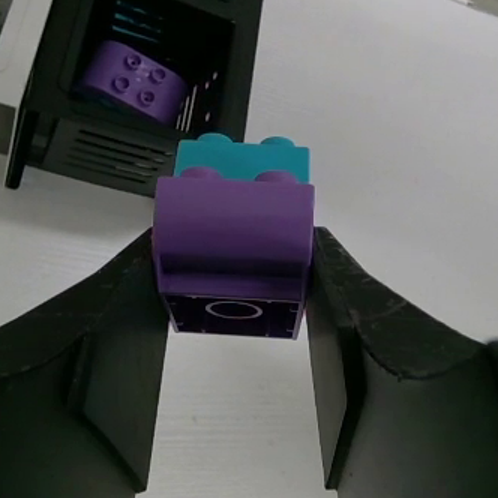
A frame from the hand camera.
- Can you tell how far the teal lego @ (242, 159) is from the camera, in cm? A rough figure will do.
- 14 centimetres
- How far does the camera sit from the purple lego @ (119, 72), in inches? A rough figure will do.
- 13 inches
